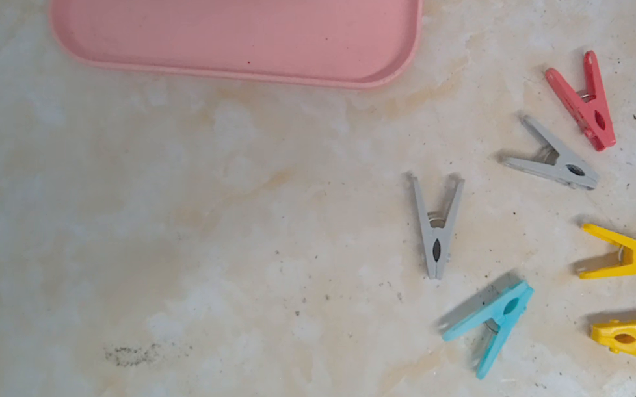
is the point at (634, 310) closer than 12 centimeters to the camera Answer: nope
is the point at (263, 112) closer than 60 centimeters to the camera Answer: yep
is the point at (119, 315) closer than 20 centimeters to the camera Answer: nope
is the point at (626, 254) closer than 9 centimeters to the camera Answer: nope
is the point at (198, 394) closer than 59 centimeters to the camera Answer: yep
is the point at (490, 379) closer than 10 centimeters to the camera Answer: nope
